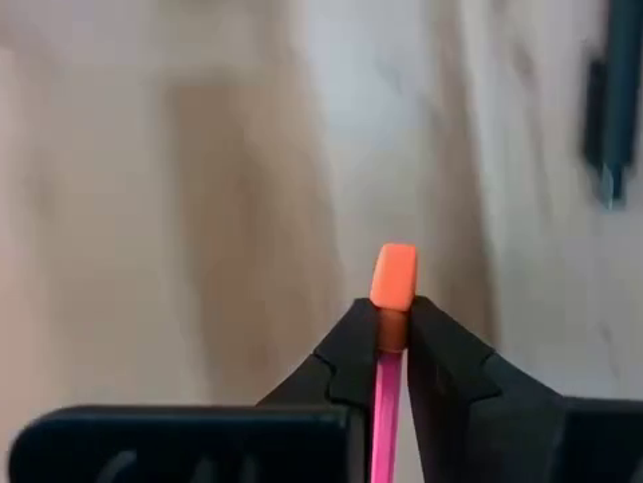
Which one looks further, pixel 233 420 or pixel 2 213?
pixel 2 213

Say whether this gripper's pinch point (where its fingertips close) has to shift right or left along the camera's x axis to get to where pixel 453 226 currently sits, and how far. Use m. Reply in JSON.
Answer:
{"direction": "right", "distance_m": 0.020}

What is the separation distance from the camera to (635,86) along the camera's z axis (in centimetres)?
11.3

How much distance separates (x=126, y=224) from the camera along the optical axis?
0.437 feet

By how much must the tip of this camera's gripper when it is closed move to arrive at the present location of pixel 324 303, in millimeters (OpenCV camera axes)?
(-17, -2, 20)

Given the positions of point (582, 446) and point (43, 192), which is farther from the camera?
point (43, 192)

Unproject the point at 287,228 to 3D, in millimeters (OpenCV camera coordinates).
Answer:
(-10, -4, 129)

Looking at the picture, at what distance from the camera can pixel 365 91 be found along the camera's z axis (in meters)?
0.12

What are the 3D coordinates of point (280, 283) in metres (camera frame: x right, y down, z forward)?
(-0.012, 0.012, 0.129)

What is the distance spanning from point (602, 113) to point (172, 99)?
0.401 ft

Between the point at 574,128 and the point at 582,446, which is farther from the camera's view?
the point at 574,128

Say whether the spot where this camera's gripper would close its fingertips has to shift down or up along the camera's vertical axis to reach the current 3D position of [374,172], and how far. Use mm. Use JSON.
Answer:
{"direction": "up", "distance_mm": 40}

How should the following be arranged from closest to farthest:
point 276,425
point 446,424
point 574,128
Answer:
point 276,425 → point 446,424 → point 574,128

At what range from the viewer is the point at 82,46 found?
13.3 cm

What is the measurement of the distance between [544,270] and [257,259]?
8.4 centimetres

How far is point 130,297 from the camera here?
13.4 cm

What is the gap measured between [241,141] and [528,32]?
88 millimetres

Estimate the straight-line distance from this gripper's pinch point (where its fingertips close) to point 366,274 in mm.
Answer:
22

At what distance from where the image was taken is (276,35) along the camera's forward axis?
127 mm

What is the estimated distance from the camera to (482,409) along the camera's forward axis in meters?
0.06

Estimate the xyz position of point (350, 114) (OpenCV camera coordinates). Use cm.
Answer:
(0.9, -3.7, 12.6)

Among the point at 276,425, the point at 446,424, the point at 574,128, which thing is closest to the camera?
the point at 276,425

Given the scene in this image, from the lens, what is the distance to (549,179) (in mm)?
121

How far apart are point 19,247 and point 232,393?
0.08m

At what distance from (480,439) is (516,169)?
86 mm

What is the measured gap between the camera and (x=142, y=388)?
0.13 meters

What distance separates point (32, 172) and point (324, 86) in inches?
3.58
